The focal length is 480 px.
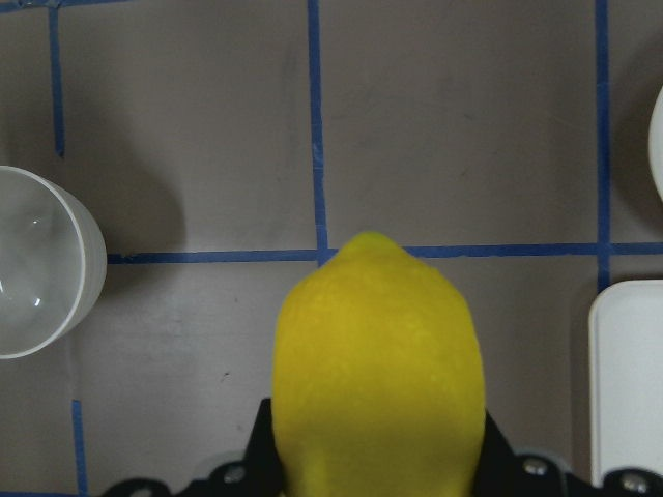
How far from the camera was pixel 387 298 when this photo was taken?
144 millimetres

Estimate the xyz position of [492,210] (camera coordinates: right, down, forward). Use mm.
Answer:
(135, -32, 410)

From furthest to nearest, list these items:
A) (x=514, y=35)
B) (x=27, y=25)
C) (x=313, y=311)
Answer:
(x=27, y=25), (x=514, y=35), (x=313, y=311)

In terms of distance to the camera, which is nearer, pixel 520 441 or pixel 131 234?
pixel 520 441

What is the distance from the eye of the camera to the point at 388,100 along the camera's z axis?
413 millimetres

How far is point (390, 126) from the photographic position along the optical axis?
16.32 inches

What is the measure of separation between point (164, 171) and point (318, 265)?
0.166m

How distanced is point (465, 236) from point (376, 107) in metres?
0.135

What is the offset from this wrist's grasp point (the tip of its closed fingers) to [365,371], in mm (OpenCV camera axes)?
(-3, -23, -24)

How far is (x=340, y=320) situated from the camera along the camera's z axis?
0.142 meters

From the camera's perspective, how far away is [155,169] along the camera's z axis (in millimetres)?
442

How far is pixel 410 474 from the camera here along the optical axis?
134mm

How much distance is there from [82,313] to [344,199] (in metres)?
0.236

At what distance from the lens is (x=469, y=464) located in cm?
13.0

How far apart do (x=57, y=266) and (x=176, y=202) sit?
0.136 meters

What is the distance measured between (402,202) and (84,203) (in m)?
0.296

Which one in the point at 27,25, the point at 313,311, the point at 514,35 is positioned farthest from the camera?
the point at 27,25

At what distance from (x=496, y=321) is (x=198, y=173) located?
11.62 inches

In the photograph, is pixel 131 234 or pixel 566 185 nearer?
pixel 566 185

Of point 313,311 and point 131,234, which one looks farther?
point 131,234

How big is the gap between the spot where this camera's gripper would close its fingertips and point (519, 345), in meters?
0.297

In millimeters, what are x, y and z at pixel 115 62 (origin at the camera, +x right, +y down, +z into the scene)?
(-199, -170, 438)

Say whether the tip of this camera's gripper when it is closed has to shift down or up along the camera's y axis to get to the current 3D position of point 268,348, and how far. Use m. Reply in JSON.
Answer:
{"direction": "down", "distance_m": 0.034}

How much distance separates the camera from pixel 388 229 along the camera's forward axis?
42.0 cm

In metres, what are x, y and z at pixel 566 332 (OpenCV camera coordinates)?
(0.198, 0.072, 0.410)

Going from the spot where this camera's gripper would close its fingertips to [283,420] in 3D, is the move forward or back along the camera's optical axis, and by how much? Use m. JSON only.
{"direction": "back", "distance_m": 0.023}

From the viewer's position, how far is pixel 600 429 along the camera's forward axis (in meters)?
0.410
